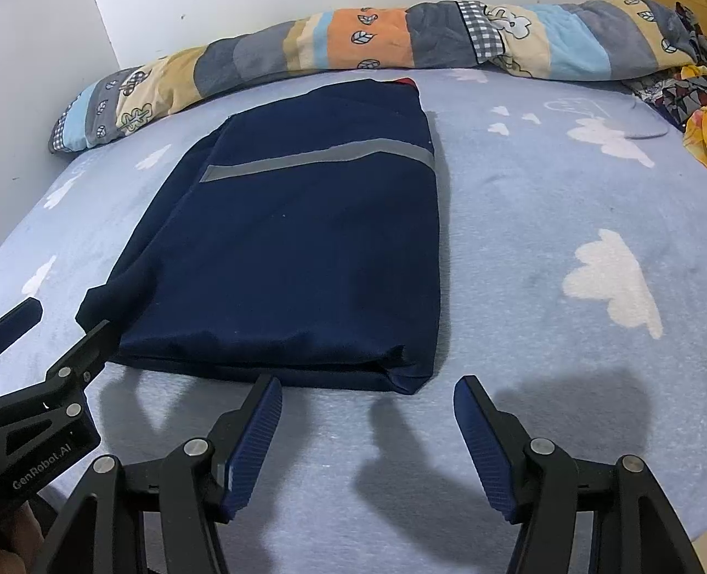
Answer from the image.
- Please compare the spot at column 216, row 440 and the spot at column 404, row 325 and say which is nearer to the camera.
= spot at column 216, row 440
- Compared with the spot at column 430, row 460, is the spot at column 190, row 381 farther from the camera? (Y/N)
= Y
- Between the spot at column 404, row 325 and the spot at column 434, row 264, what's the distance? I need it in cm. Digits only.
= 5.9
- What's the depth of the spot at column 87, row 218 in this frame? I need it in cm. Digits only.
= 42.1
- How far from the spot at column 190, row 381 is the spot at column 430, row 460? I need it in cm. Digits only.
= 16.2
